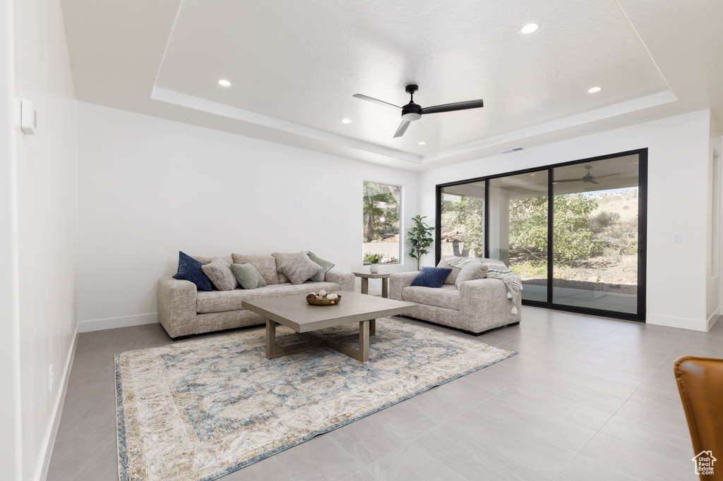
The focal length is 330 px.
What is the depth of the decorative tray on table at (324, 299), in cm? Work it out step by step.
Edges: (305, 299), (340, 299)
Real size: about 33.5 cm
Size in pixels = 340 - 305 = 35 px
Depth = focal length * real size / size in pixels = 330 * 33.5 / 35 = 315.9 cm
